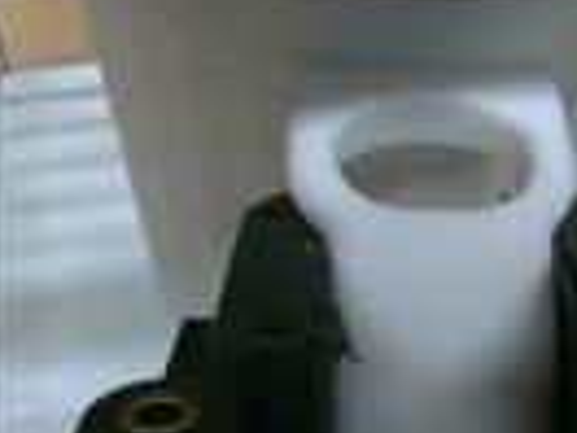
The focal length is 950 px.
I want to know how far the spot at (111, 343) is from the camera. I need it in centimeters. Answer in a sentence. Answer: The estimated depth of the spot at (111, 343) from the camera is 18.3 cm.
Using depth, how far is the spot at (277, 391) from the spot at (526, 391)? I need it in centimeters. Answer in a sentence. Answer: From the spot at (277, 391) to the spot at (526, 391) it is 2.3 cm.
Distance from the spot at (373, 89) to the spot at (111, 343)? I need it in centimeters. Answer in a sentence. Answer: distance from the spot at (111, 343) to the spot at (373, 89) is roughly 10.8 cm
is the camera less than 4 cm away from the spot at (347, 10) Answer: Nope.
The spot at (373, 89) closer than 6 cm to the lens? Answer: Nope.
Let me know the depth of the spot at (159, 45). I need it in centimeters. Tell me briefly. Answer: The camera depth at the spot at (159, 45) is 9.9 cm.
